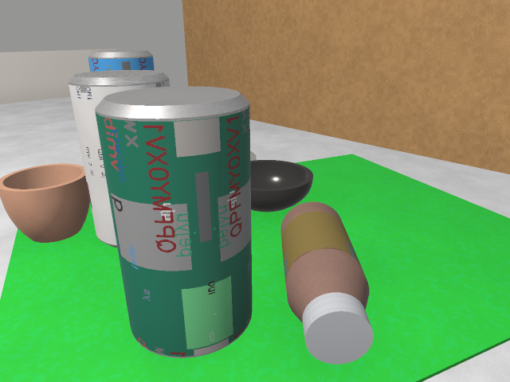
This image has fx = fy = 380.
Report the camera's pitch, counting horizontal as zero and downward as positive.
22°.
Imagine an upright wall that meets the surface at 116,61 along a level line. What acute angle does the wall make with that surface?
2°.
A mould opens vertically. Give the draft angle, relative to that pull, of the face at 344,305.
82°.
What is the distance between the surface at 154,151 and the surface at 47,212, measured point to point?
17.4 cm.
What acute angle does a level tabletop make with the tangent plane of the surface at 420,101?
90°.
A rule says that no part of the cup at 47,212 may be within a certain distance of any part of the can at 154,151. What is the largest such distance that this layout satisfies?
9.9 cm.
